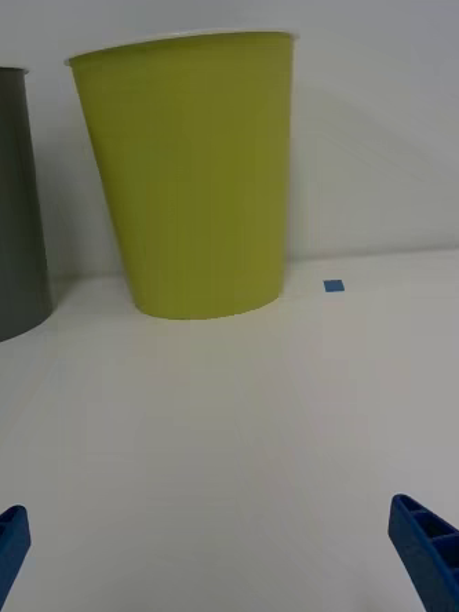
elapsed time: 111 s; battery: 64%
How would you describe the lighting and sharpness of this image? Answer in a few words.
Dim lighting, slightly soft focus.
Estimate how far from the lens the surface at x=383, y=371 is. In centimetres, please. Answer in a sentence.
The depth is 37.7 centimetres.
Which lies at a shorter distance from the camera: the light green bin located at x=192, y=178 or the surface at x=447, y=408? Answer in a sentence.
The surface at x=447, y=408 is the nearer one.
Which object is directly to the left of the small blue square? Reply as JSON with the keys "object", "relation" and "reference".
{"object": "yellow-green bin", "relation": "left of", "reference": "small blue square"}
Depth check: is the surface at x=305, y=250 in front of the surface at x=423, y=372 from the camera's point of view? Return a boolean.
false
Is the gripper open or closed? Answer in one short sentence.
The gripper is open.
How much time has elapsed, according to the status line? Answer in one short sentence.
The elapsed time is 111 seconds.
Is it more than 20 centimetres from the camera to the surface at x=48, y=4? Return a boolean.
true
